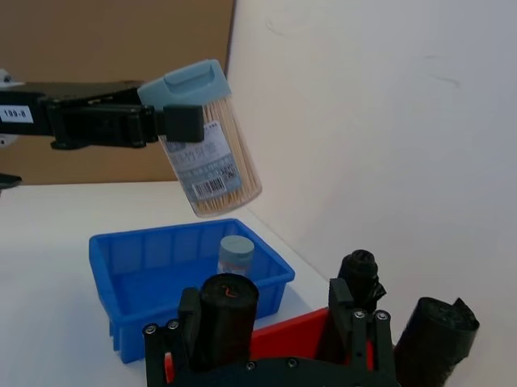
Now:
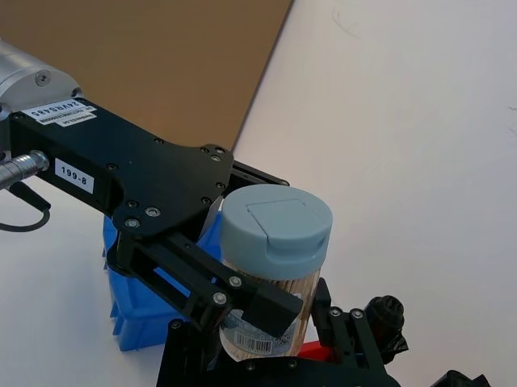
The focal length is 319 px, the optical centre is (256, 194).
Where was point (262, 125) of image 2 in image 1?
hidden
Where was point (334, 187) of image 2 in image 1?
[305, 175]
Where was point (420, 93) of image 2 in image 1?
[353, 68]
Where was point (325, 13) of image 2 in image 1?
[260, 24]
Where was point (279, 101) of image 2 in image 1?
[242, 113]
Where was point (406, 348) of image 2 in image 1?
[384, 292]
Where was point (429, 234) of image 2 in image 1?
[394, 191]
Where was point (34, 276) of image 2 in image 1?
[33, 315]
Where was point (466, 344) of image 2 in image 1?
[452, 283]
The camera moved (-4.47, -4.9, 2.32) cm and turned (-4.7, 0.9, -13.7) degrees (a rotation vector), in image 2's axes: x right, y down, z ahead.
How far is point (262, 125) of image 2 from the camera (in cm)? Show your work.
Same point in image 1: hidden, so can't triangulate
Depth: about 76.9 cm
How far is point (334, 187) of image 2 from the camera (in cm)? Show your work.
Same point in image 1: (305, 175)
Lens distortion: small
Without the rotation = (305, 175) rotated by (4.7, -0.9, 13.7) degrees = (306, 161)
Shift in x = 306 - 334 = -28 px
Pixels from centre = 306 - 256 = 50 px
Depth = (focal length * move right - pixels from centre * move ahead) / shift = (319 * (-4.47) - 50 * 2.32) / (-28) = (-1425.93 - 116) / (-28) = -1541.93 / (-28) = 55.1 cm
